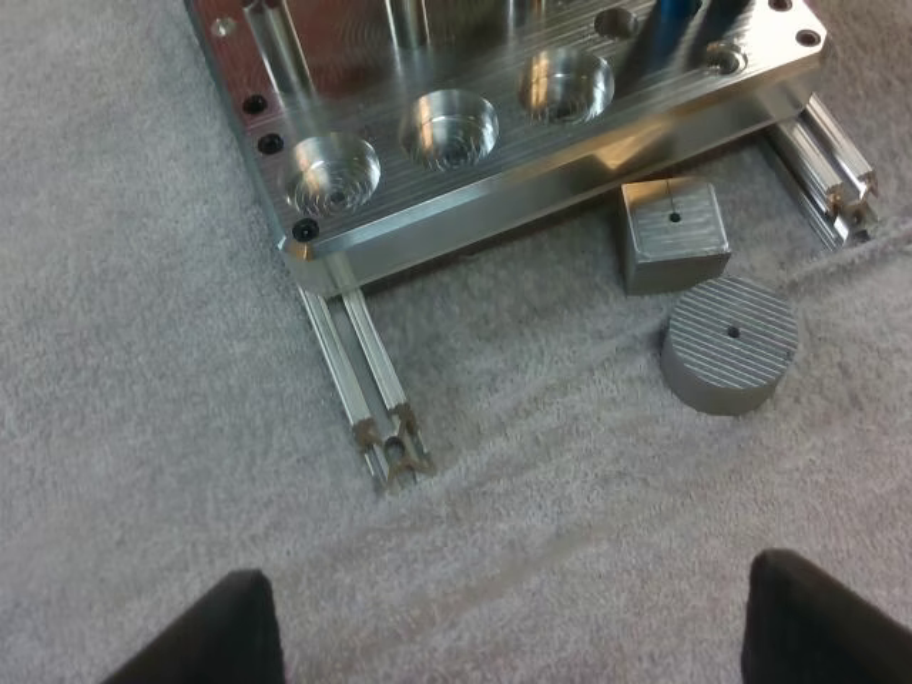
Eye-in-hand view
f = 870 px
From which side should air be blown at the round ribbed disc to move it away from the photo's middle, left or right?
Left.
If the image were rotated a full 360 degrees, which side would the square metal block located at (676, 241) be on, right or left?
Right.
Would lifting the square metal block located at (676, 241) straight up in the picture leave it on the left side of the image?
No.
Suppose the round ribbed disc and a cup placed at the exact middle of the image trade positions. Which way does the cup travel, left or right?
Right.
